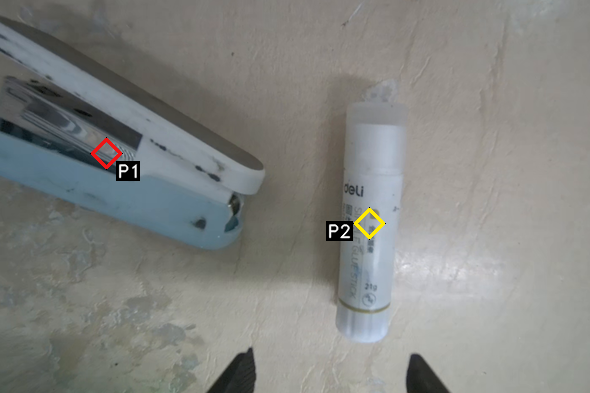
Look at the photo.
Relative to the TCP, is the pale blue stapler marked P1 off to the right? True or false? False
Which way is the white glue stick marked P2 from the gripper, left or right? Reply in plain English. The lateral correction needed for the white glue stick marked P2 is to the right.
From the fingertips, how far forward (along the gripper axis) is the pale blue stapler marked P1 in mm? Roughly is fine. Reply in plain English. Along the tool axis, the pale blue stapler marked P1 sits beyond the tool tip by 42 millimeters.
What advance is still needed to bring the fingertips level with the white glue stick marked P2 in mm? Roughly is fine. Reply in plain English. Looking down the gripper's axis, the fingertips are behind the white glue stick marked P2 by 40 millimeters.
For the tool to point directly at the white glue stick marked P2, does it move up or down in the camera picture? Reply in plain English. In image space, the end effector points at the white glue stick marked P2 after moving up.
